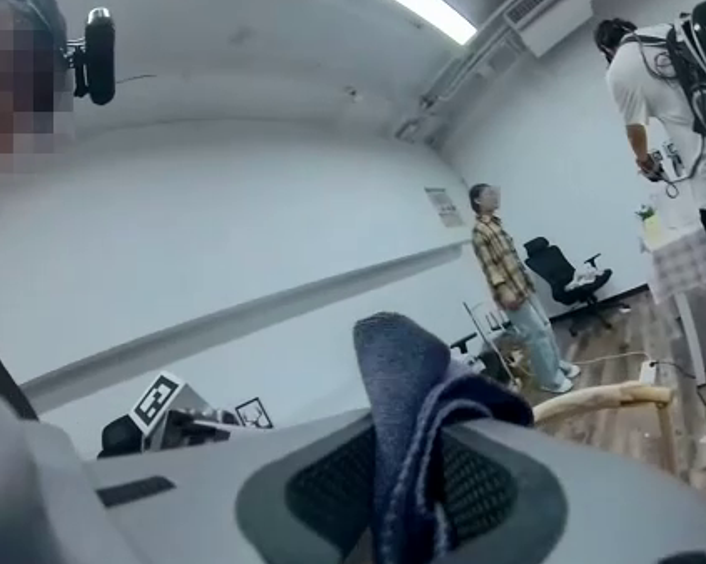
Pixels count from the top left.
Distance from camera to pixel (519, 105): does it exceed 500 centimeters? no
Of pixel (426, 321) and pixel (222, 364), is the latter farther from the camera? no
I need to know: is pixel (428, 144) over 570 centimeters from the camera? no
what depth is pixel (603, 94) at around 146 centimeters
Give me the range from the camera to pixel (511, 277). around 147 centimeters
How much distance separates the camera from pixel (548, 151)? around 217 centimeters
